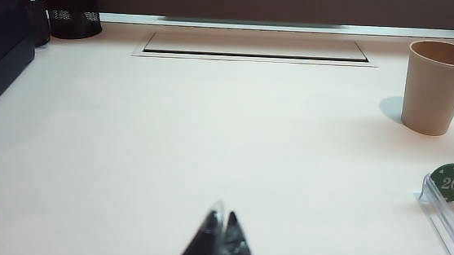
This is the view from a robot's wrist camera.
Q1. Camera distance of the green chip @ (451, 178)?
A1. 32.2 centimeters.

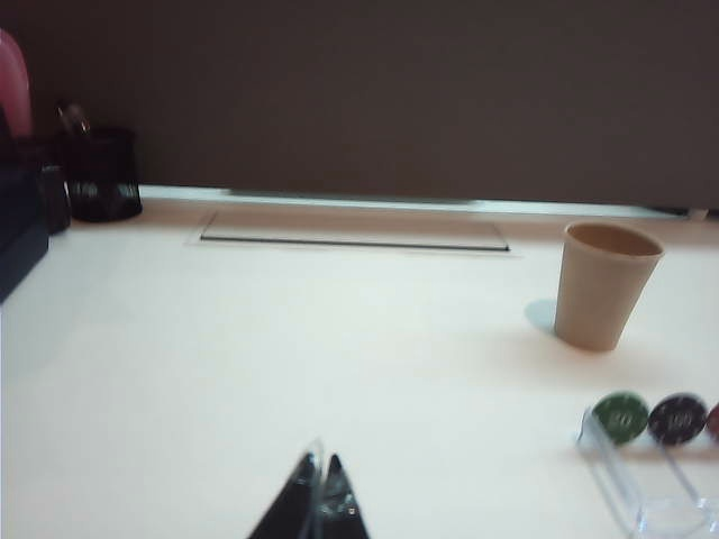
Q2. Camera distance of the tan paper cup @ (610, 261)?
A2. 38.8 centimeters.

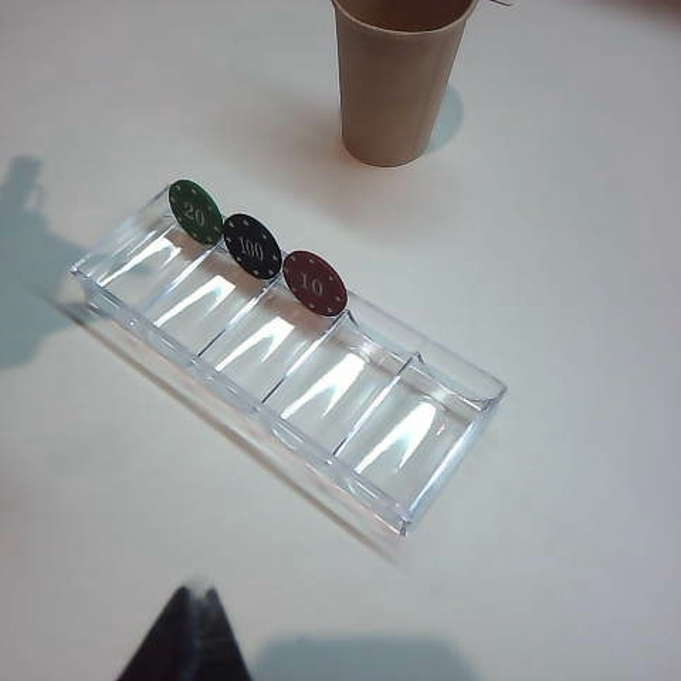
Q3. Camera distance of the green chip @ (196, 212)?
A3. 34.6 centimeters.

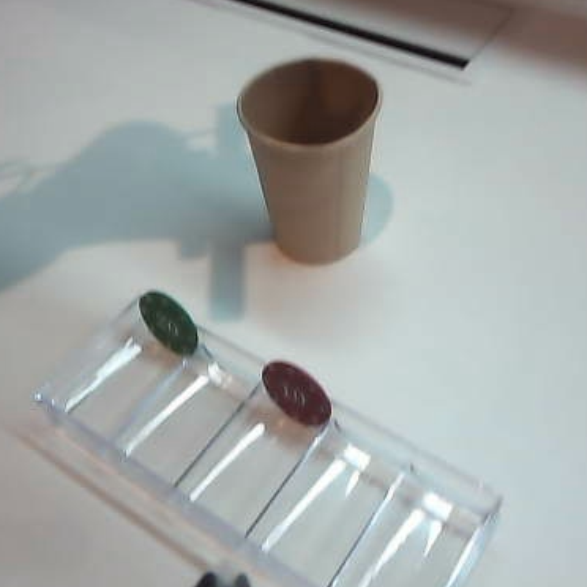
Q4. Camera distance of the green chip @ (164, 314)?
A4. 36.2 centimeters.

